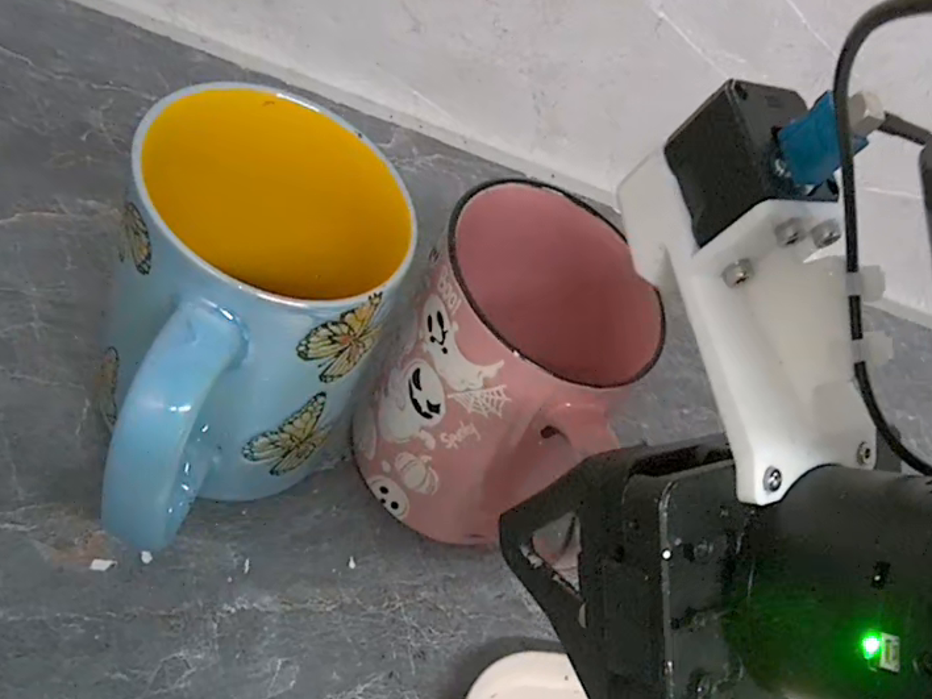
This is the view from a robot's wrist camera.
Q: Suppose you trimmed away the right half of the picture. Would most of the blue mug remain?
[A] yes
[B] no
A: [A]
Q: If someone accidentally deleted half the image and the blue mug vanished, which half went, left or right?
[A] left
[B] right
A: [A]
